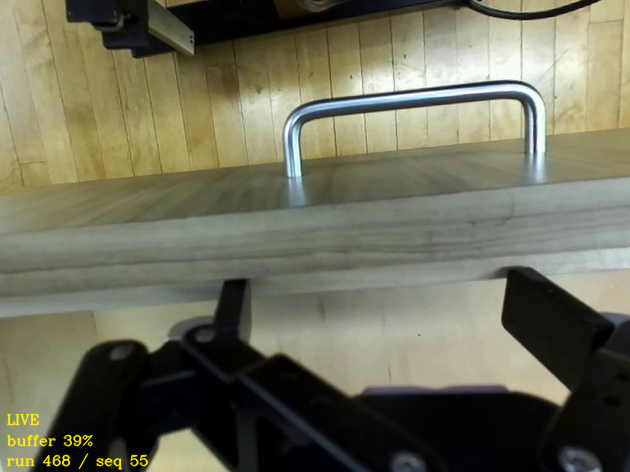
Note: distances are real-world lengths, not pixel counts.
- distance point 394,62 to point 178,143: 41.6cm
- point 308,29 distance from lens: 83.6cm
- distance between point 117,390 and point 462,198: 10.4cm
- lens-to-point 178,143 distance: 88.6cm
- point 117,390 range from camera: 9.4cm
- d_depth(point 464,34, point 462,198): 69.6cm
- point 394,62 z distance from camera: 85.1cm
